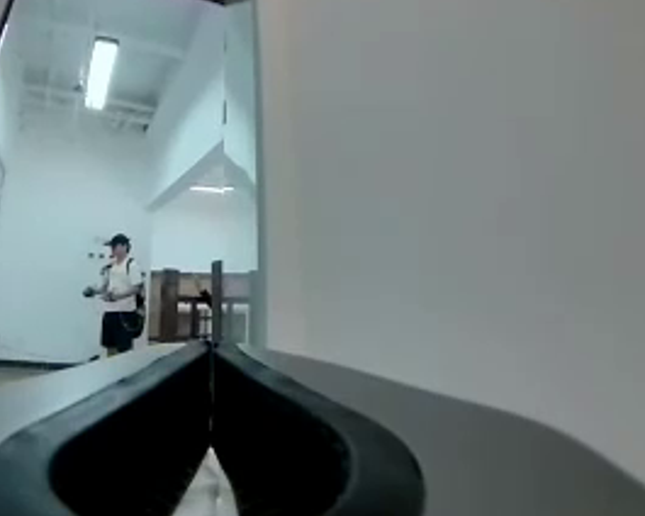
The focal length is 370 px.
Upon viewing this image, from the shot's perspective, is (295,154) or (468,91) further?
(295,154)

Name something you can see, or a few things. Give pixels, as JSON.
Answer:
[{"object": "door", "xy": [242, 71]}]

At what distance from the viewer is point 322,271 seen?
1.327m

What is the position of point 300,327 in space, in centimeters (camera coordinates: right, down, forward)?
(-7.5, 25.2, 136.9)

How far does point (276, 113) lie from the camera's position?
137.2 cm

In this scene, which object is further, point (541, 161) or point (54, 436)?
point (541, 161)

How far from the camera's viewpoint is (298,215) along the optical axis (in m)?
1.400

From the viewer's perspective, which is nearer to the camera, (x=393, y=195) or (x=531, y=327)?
(x=531, y=327)

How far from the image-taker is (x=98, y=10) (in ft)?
7.971

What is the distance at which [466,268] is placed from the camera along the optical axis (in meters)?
0.916

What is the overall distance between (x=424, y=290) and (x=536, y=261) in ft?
0.999

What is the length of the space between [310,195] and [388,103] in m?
0.461

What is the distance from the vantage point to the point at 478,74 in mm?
839

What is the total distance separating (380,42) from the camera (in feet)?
3.527

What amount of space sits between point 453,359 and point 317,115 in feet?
3.066

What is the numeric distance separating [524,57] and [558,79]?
0.101 m

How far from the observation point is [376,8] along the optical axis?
1075mm

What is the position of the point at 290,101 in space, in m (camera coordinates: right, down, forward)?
(-0.112, -0.644, 1.428)
